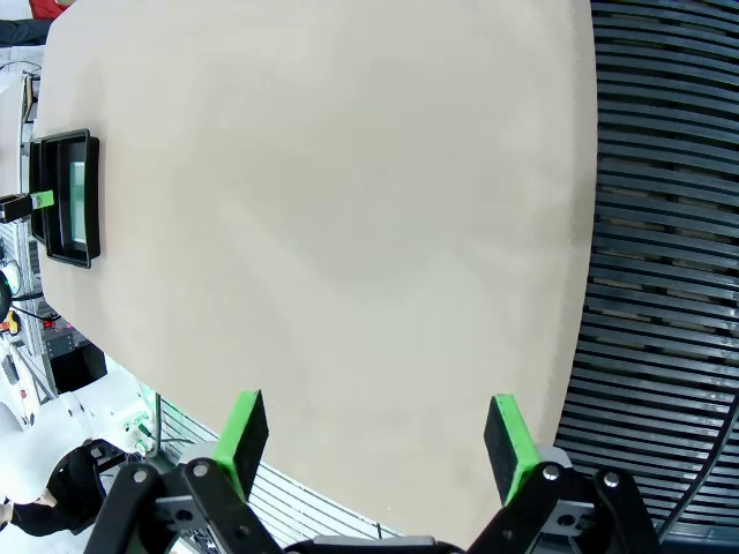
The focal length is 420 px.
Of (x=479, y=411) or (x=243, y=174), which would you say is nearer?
(x=479, y=411)

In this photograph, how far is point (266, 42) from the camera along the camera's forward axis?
28.9 cm

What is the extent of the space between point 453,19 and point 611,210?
6.00 inches

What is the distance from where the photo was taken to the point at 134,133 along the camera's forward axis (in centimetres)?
40.2

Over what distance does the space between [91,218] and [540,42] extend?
0.56 m

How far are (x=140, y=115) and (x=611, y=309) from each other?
484mm

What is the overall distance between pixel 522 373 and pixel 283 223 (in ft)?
0.69

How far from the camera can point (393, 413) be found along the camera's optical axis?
12.08 inches

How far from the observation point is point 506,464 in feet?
0.35

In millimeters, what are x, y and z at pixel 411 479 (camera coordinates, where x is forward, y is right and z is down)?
(313, 35, 159)

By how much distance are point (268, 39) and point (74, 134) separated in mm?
352

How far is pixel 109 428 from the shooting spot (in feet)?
2.30

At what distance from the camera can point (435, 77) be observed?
236 mm

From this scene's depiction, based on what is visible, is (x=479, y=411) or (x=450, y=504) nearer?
(x=479, y=411)

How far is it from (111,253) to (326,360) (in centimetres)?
36.0

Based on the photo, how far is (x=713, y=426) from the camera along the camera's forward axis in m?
0.18

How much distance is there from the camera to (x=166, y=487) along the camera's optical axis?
85 mm

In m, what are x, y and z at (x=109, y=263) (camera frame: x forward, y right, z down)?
(0.484, -0.354, -0.031)

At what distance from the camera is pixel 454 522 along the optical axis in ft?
0.99

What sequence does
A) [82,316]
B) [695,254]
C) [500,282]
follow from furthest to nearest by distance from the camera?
[82,316] > [500,282] > [695,254]

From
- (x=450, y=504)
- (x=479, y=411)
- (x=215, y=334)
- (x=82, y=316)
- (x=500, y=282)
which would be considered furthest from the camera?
(x=82, y=316)

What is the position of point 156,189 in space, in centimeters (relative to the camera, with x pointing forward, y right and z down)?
(39.7, -23.0, -10.4)
